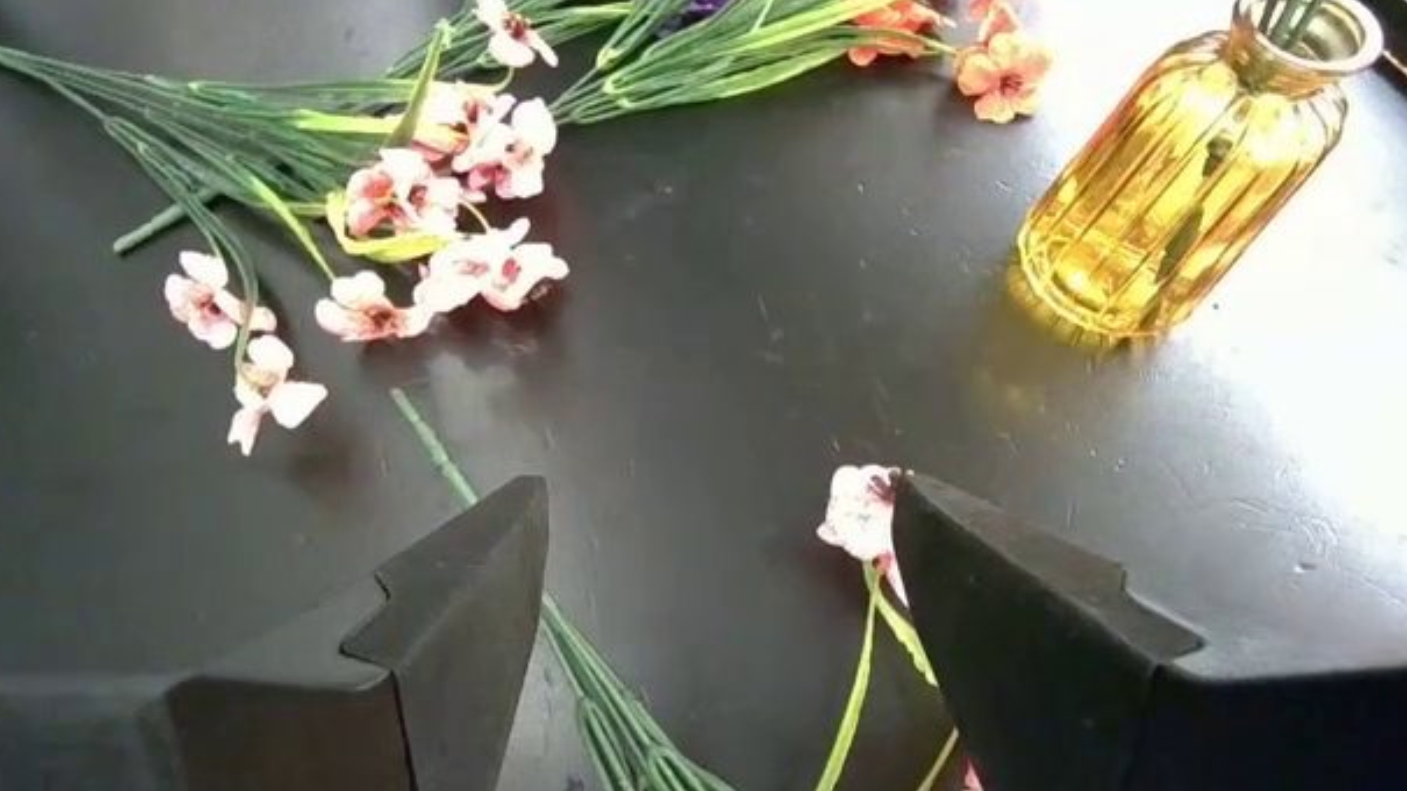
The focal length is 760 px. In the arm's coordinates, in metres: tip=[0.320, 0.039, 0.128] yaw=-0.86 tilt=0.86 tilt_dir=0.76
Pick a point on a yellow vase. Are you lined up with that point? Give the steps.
Yellow vase: pixel (1217, 136)
Spot straight below the gripper: (725, 661)
Error right in the picture ≈ 0.137 m
Error up in the picture ≈ 0.122 m
Picture right, in the arm's axes = (cos(yaw), sin(yaw)) = (cos(-0.86), sin(-0.86)) = (0.652, -0.758)
Picture up, in the arm's axes = (-sin(yaw), cos(yaw)) = (0.758, 0.652)
Move = error right · picture right + error up · picture up = 0.137 · (0.652, -0.758) + 0.122 · (0.758, 0.652) = (0.182, -0.024) m
Target = tip + move = (0.320, 0.039) + (0.182, -0.024) = (0.502, 0.015) m
Distance to move = √(0.182² + (-0.024)²) = 0.184 m
Lined up (within 0.02 m)? 0.184 ≥ 0.02, so no
